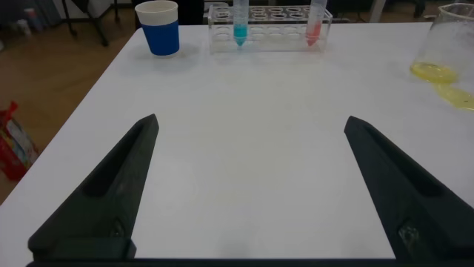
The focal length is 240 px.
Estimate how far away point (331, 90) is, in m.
0.398
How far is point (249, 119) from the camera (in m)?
0.345
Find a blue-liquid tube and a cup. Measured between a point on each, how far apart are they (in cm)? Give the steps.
Blue-liquid tube: at (239, 11), depth ≈ 44.5 cm
Cup: at (157, 12), depth ≈ 40.9 cm
Gap across the image ≈ 14.4 cm
Depth gap = 44.5 − 40.9 = 3.6 cm
Straight-line distance = √(gap across the image² + depth gap²) = √(14.4² + 3.6²) = 14.8 cm
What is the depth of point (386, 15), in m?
2.811
